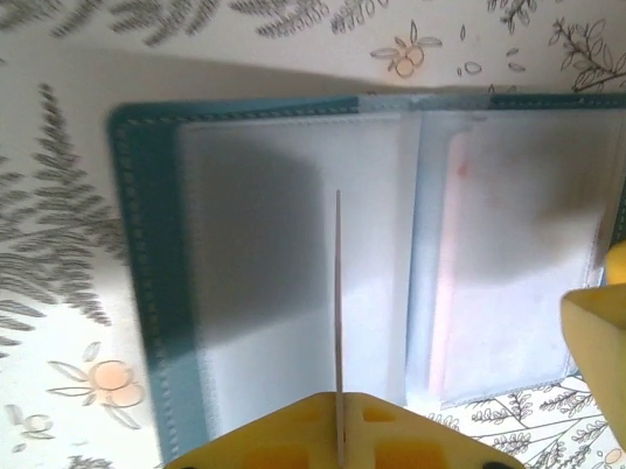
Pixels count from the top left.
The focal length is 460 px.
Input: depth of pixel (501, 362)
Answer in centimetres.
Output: 14.8cm
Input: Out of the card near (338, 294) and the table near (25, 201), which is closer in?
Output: the table
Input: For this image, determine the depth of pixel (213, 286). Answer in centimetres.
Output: 12.5cm
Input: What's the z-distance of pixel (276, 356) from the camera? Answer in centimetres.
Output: 13.5cm
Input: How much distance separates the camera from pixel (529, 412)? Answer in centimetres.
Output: 17.7cm
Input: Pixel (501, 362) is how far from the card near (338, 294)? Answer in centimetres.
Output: 6.3cm
